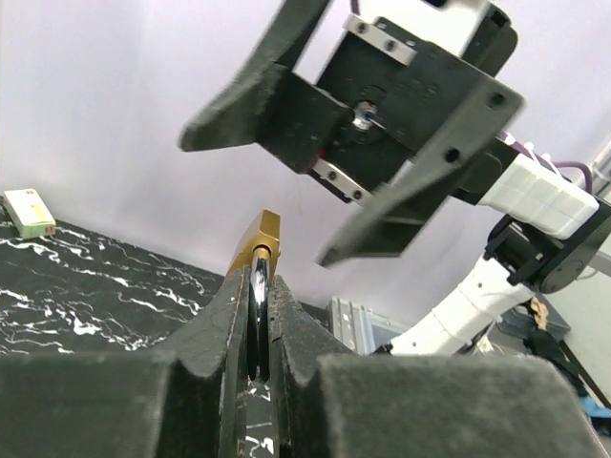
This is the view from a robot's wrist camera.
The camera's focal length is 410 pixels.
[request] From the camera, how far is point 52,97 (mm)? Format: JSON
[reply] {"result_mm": 701}
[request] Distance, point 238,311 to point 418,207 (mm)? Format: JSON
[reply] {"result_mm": 144}
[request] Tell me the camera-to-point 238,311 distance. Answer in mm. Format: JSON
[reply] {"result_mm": 107}
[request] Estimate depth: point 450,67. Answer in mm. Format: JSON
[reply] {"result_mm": 221}
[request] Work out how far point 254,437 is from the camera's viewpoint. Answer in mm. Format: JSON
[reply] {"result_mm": 574}
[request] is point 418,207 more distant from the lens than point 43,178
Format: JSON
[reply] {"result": false}
